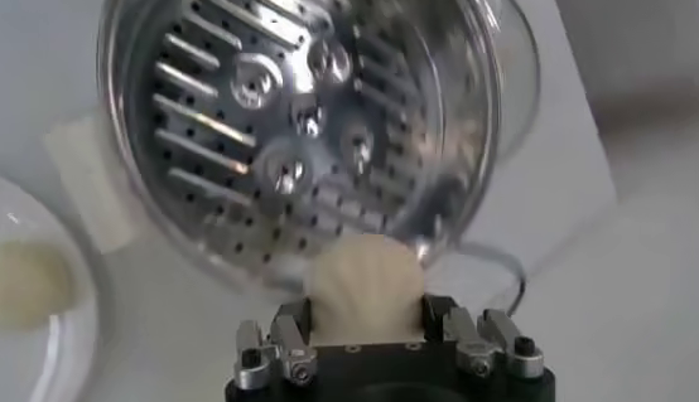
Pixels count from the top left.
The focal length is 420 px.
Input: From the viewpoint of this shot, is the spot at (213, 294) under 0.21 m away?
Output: No.
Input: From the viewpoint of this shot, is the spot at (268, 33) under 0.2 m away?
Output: No.
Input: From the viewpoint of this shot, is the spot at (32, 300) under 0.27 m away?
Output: No.
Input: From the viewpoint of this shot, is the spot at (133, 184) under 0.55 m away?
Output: Yes.
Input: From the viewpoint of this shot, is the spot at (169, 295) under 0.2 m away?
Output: No.
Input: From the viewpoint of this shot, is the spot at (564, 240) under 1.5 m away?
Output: Yes.
